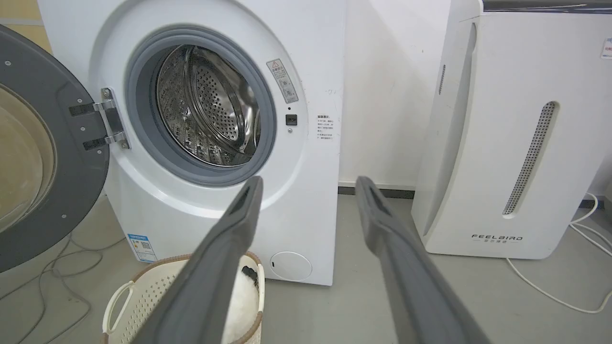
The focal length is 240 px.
> In three-dimensional space, how far apart are the spot at pixel (496, 209) and the FEELBIRD appliance at (501, 143) (cm)? Reply in plain English.
Roughly 19.7 centimetres in a straight line.
> How far does the camera sit from the spot at pixel (398, 149) (cm)? Reply in plain English.
Around 94.1 centimetres.
> Estimate the distance from the camera to the FEELBIRD appliance at (501, 143). I need it in cm. Reply in plain English.
53.5 centimetres, roughly.
> How far is the spot at pixel (413, 87) from where the picture was taken (cm)? Reply in plain English.
Looks like 83.3 centimetres.
> How far from the spot at pixel (507, 200) is the spot at pixel (327, 302) (cm)? Reply in plain English.
Approximately 54.3 centimetres.
> So how far is the spot at pixel (66, 91) from the spot at pixel (60, 128) (cm)? Reply in plain English.
It's about 7.3 centimetres.
